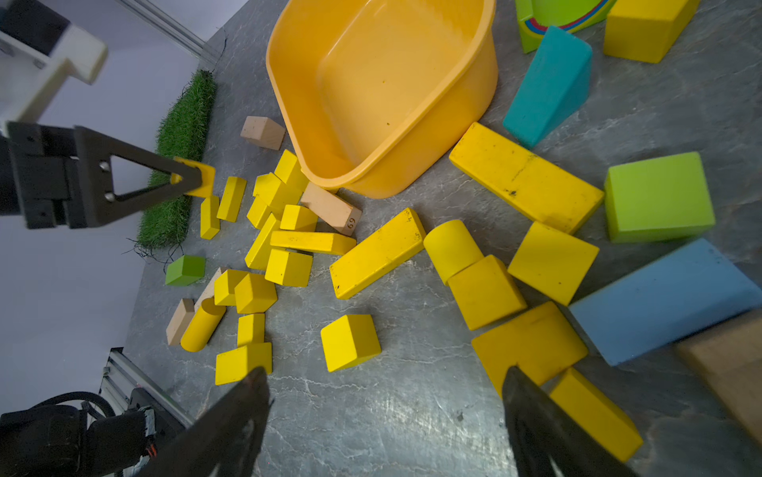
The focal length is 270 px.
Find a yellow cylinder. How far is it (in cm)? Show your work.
Pixel: (453, 251)
Edge pixels: (437, 226), (463, 269)
Span in pixels = sqrt((463 - 437)^2 + (269 - 226)^2) = 50 px
Physical span: about 3.0 cm
Distance from the camera = focal length * physical span / span in pixels = 270 * 3.0 / 50 = 16.2 cm
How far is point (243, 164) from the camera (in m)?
0.409
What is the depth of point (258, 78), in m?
0.443
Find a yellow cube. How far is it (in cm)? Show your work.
Pixel: (350, 338)
Edge pixels: (323, 348), (375, 332)
Span in pixels = sqrt((375 - 323)^2 + (348 - 332)^2) = 54 px
Physical span: about 4.1 cm
Distance from the camera = focal length * physical span / span in pixels = 270 * 4.1 / 54 = 20.5 cm
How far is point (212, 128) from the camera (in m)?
0.518
